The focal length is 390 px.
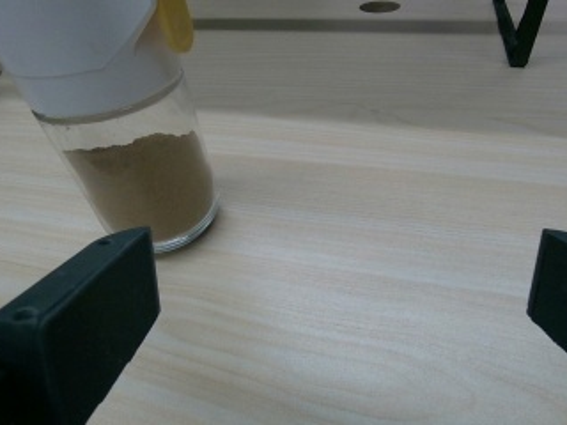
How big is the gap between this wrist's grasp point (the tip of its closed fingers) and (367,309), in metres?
0.032

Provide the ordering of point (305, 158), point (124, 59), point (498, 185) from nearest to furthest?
point (124, 59)
point (498, 185)
point (305, 158)

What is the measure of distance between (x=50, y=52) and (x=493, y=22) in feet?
1.148

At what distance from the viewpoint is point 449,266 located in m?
0.135

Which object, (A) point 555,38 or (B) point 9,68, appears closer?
(B) point 9,68

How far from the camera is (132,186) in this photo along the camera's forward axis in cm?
13.4

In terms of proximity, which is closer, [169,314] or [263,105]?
[169,314]

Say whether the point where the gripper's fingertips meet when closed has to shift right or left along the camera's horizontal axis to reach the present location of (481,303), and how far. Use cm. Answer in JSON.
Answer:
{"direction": "right", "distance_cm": 4.9}

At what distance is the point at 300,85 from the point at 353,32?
112mm

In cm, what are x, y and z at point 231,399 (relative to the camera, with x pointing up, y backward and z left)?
(-5.3, -10.9, 1.5)

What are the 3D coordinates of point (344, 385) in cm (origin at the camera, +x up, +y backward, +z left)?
(-4.9, -10.9, -1.8)

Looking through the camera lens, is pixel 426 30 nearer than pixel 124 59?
No

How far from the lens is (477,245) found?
141 millimetres

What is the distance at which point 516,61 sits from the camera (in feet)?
0.822

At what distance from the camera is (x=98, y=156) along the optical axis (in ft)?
0.408

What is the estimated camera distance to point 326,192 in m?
0.172

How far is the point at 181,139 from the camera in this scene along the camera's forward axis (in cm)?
13.5

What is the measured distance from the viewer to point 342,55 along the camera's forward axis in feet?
0.962

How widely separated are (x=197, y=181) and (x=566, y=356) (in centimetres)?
13.4

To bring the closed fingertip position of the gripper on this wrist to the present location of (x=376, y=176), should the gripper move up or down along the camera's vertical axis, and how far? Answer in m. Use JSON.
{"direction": "up", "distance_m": 0.023}

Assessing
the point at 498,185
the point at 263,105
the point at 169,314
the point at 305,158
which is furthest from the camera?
the point at 263,105

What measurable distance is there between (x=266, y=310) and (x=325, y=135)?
0.112 metres

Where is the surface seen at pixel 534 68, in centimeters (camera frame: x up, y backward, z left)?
(9.7, -24.8, -16.9)

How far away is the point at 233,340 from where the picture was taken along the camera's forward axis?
0.123 m

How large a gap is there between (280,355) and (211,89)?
0.203 meters

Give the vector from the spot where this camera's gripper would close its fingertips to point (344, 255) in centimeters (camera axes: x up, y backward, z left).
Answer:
(-1.0, -3.2, -0.8)

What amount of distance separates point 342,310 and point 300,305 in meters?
0.014
